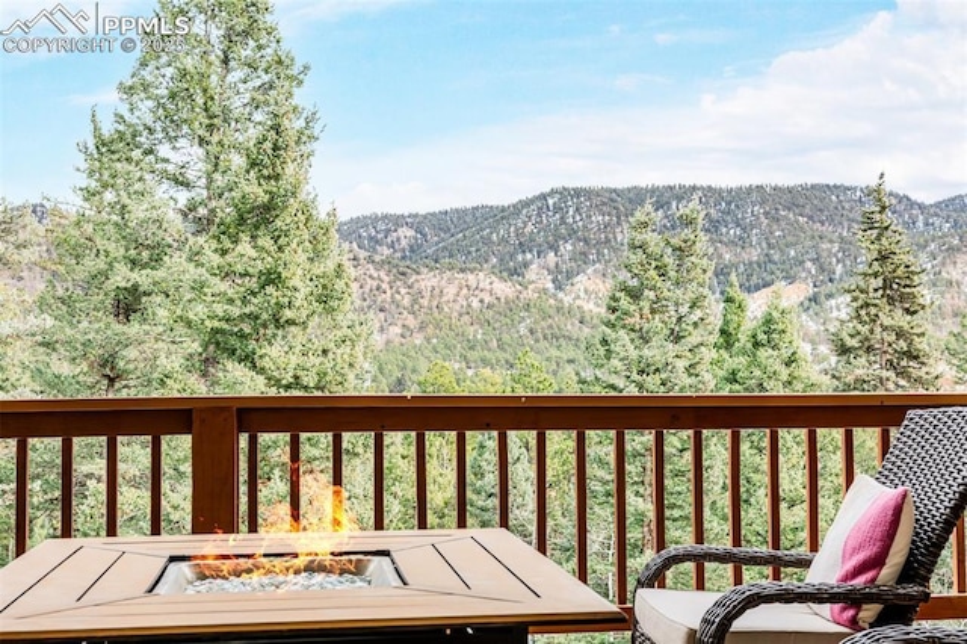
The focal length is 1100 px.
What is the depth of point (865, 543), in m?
2.709
